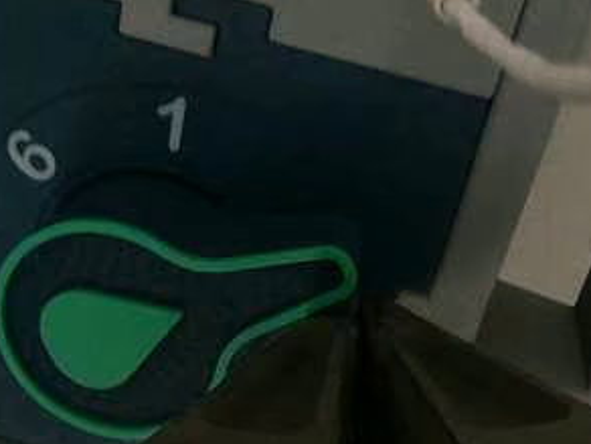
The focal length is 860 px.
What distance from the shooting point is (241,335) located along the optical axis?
0.14m

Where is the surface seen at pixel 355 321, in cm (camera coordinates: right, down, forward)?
(0.9, 1.5, 12.8)

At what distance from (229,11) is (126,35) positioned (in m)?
0.02

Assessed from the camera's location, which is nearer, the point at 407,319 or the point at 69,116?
the point at 407,319

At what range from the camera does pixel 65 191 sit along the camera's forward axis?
0.519 ft

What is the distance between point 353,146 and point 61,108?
52 mm

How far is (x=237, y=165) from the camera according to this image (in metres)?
0.15

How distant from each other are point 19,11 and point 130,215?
0.134 feet

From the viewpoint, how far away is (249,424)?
3.58 inches

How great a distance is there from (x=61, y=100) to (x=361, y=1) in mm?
56

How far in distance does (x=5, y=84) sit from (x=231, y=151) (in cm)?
4.2

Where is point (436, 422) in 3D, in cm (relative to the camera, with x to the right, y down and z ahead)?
(1.5, 2.1, 9.1)

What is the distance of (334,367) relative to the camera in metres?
0.11

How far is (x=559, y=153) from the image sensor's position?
0.748 ft

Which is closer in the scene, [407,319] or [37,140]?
[407,319]

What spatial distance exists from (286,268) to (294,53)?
0.114ft

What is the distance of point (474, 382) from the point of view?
0.329 feet

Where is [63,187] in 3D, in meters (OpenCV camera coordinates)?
(-0.042, -0.006, 0.158)

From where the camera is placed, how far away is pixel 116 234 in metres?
0.14

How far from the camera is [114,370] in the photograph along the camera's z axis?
147 millimetres

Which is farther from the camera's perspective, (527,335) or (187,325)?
(527,335)
